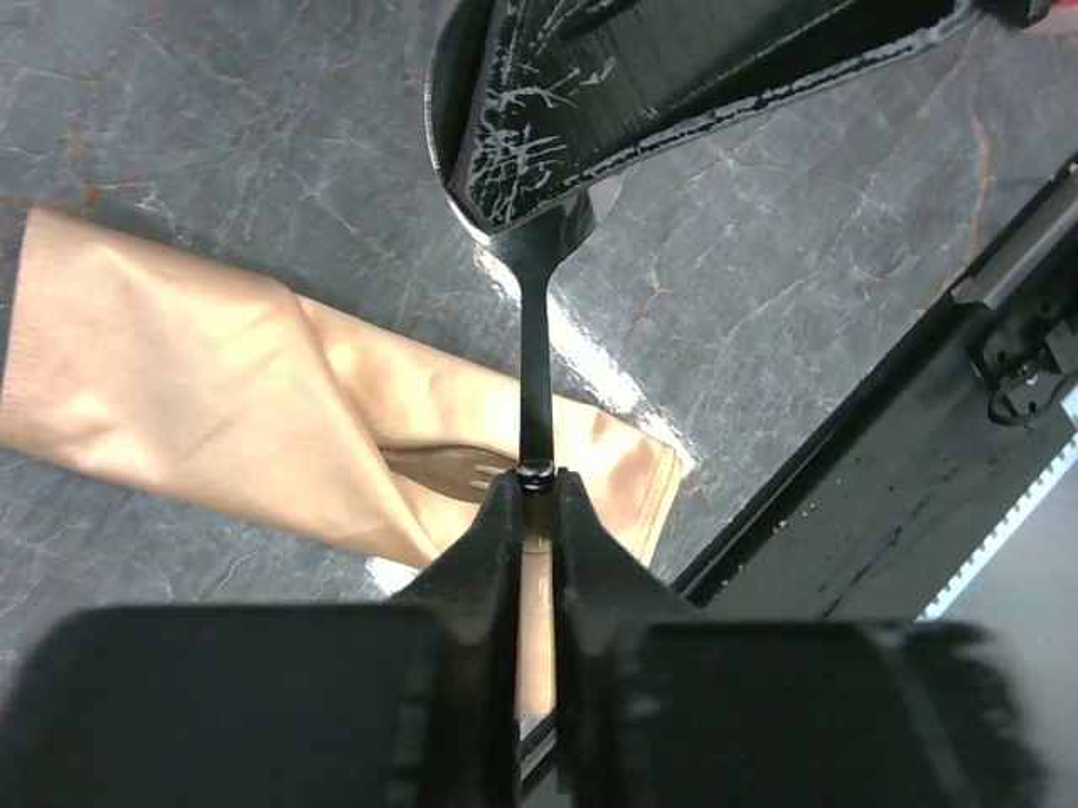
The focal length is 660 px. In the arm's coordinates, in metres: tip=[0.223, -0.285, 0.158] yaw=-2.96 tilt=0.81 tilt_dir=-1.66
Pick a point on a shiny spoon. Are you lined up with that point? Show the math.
Shiny spoon: at (541, 243)
Spot straight below the gripper: (459, 420)
Offset right in the image ≈ -0.003 m
Offset up in the image ≈ 0.052 m
Image right, in the arm's axes = (cos(yaw), sin(yaw)) = (cos(-2.96), sin(-2.96)) = (-0.984, -0.181)
Image up, in the arm's axes = (-sin(yaw), cos(yaw)) = (0.181, -0.984)
Move = offset right × image right + offset up × image up = -0.003 × (-0.984, -0.181) + 0.052 × (0.181, -0.984) = (0.012, -0.051) m
Goal = tip + move = (0.223, -0.285) + (0.012, -0.051) = (0.235, -0.336) m
Distance to move = √(0.012² + (-0.051)²) = 0.052 m
Lined up (within 0.02 m)? 0.052 ≥ 0.02, so no
